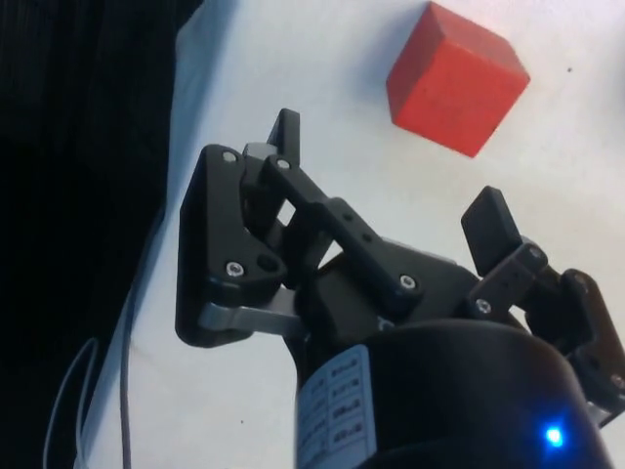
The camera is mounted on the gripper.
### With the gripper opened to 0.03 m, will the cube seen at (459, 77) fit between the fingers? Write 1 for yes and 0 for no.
0

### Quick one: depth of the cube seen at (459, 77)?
11.3 in

